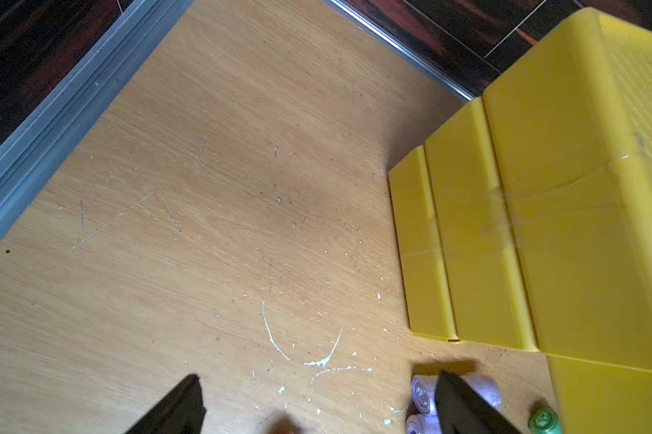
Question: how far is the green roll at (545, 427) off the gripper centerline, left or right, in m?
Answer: Right 0.295 m.

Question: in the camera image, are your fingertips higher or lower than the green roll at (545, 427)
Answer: Higher.

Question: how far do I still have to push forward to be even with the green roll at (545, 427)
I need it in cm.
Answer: 13.6 cm.

